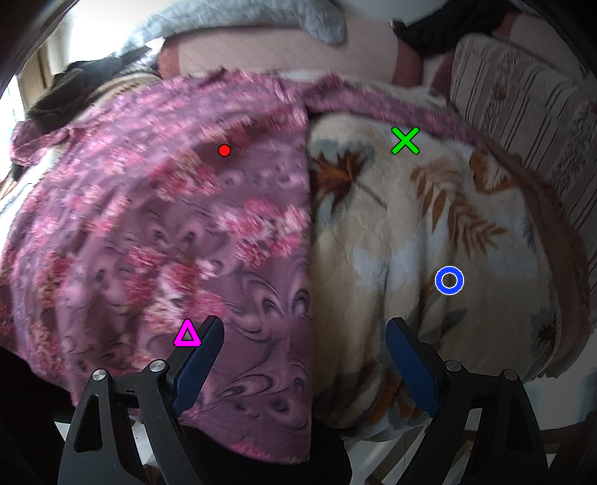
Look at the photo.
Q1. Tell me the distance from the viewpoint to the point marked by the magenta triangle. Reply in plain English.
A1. In this image, the depth of the point marked by the magenta triangle is roughly 12.1 cm.

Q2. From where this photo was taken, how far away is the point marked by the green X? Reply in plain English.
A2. In camera coordinates, the point marked by the green X has a depth of 25.5 cm.

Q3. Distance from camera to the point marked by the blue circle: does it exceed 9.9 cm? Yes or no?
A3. yes

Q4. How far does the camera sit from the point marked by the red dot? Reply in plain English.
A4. Relative to the camera, the point marked by the red dot sits at a depth of 18.9 cm.

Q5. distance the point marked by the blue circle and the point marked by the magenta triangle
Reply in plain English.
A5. distance from the point marked by the blue circle to the point marked by the magenta triangle is roughly 18.6 cm

